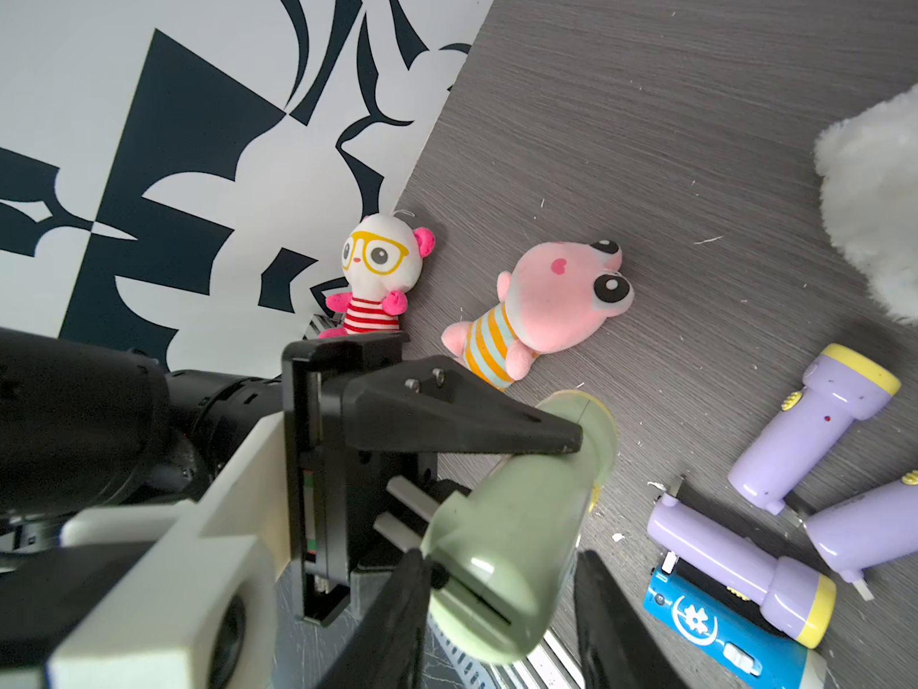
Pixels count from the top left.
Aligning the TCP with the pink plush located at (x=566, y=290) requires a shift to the right.
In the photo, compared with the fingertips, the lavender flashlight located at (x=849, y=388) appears higher.
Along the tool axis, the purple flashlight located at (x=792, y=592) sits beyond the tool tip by 4.0in.
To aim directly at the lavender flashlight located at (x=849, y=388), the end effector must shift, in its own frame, down.
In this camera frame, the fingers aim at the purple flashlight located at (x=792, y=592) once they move down.
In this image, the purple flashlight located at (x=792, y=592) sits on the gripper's right.
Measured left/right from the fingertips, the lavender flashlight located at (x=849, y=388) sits 8.7in to the right.
